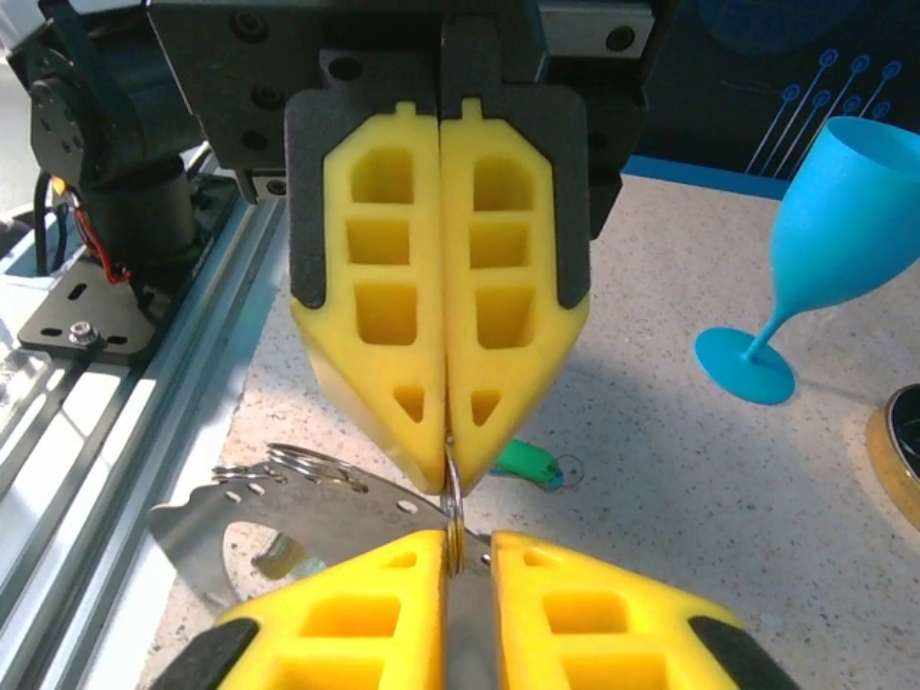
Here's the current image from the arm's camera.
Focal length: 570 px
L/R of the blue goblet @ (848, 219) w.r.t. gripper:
right
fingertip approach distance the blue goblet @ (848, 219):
223 mm
